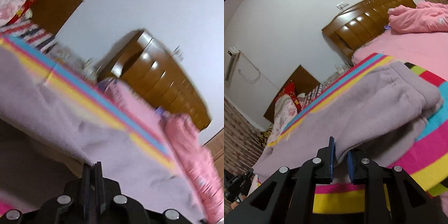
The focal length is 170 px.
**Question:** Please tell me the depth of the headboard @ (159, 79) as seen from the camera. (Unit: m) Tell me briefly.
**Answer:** Approximately 1.70m.

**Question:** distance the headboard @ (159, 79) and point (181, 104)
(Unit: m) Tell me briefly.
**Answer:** Somewhere around 0.52m.

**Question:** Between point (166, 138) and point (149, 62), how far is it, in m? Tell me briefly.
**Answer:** Straight line: 0.75m.

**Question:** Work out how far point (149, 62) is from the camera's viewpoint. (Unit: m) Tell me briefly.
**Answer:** That's 1.58m.

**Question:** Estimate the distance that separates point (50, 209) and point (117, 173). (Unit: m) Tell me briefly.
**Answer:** approx 0.24m

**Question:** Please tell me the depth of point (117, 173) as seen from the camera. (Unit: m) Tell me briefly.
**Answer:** I'd say 0.29m.

